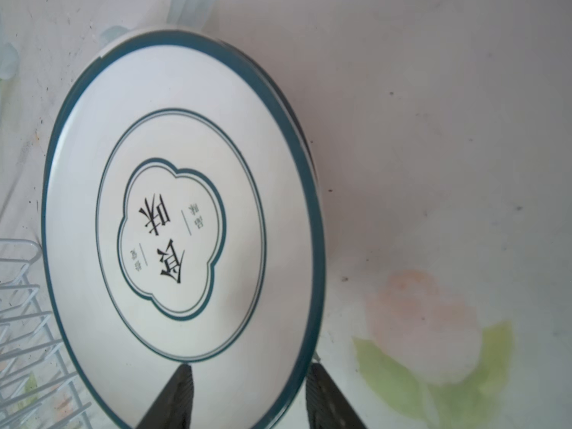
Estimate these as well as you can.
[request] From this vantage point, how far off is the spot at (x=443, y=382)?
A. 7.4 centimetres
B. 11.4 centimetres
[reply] B
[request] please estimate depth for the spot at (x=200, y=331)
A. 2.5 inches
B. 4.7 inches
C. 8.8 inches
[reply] B
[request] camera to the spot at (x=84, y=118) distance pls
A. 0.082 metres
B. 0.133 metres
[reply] B
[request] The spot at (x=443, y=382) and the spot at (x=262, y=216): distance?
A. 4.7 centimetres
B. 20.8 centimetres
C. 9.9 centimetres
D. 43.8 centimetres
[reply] C
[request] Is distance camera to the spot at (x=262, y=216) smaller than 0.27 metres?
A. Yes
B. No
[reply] A
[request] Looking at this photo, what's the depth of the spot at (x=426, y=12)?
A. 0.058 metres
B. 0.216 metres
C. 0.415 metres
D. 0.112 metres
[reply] D
